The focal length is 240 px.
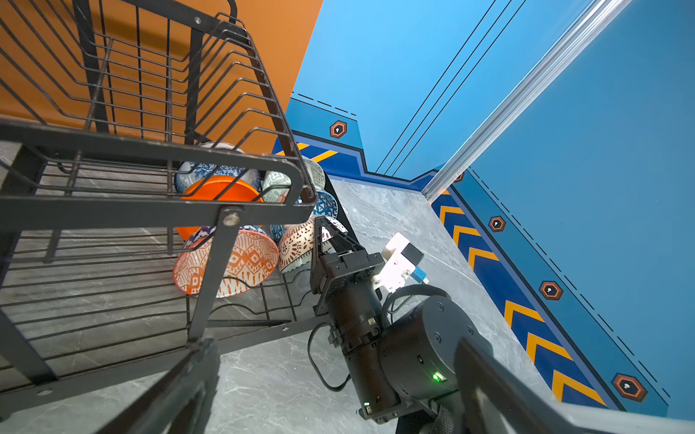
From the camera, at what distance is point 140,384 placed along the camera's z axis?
0.251 m

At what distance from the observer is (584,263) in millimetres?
563

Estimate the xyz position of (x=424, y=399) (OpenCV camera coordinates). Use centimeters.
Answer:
(6.6, 13.3, 18.5)

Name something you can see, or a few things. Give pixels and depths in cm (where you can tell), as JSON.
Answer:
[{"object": "plain orange bowl", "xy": [215, 189]}, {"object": "blue-white floral bowl", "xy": [203, 171]}, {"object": "orange-white geometric bowl", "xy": [244, 262], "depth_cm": 35.0}]

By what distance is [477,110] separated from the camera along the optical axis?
2.265ft

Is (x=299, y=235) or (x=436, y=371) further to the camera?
(x=299, y=235)

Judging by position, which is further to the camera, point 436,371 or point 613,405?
point 613,405

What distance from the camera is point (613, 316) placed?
1.712ft

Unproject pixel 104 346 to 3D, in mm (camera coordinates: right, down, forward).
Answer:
(-244, 131, 253)

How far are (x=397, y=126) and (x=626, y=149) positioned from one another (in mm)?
486

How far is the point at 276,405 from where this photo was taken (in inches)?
11.41

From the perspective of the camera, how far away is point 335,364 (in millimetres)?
352

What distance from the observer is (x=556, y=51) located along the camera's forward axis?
0.601 metres

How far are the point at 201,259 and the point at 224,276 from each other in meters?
0.037

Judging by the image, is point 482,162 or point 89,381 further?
point 482,162

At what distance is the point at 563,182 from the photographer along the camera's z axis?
60.1cm

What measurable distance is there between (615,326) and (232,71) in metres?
0.905

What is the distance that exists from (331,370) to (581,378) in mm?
617
